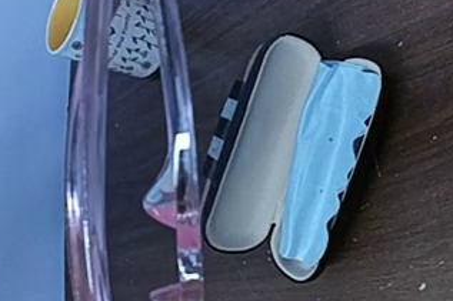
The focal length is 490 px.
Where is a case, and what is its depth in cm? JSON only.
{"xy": [255, 143], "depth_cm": 32.6}
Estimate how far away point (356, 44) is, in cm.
34.2
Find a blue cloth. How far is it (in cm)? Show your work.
Pixel: (343, 97)
Edges: (287, 257), (355, 64)
Span in pixels = sqrt((355 - 287)**2 + (257 - 64)**2) = 205 px
Real span ~ 14.0 cm
Distance from the camera = focal length * real span / span in pixels = 490 * 14.0 / 205 = 33.5 cm
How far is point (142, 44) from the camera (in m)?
0.513
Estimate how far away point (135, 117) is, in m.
0.569
